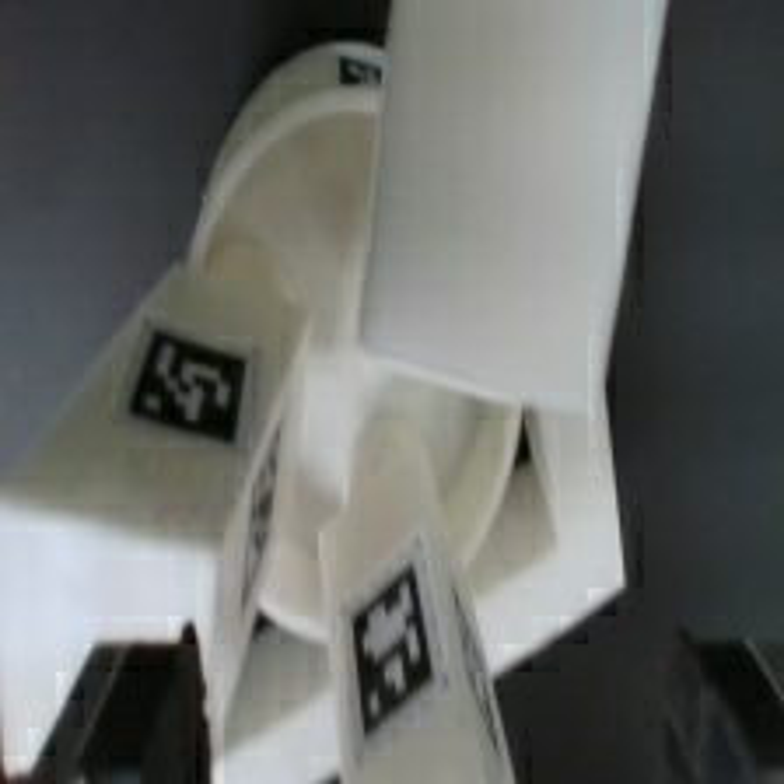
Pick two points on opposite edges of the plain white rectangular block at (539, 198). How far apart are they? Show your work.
Actual size ~ 3.5 cm
Edges: (379, 182), (633, 208)
Size in the image = sqrt((633 - 379)**2 + (208 - 182)**2) = 255 px
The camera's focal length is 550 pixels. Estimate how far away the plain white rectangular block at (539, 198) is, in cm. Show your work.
Depth = focal length * actual size / size in the image = 550 * 3.5 / 255 = 7.5 cm
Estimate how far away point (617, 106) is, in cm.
7.3
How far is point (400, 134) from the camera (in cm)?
7.3
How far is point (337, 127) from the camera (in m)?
0.156
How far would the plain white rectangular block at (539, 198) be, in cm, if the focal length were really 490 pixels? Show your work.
Depth = focal length * actual size / size in the image = 490 * 3.5 / 255 = 6.7 cm
